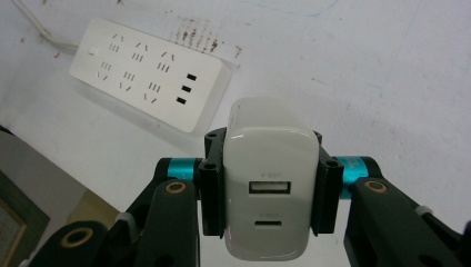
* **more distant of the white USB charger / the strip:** The strip.
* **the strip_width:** 8.9 centimetres.
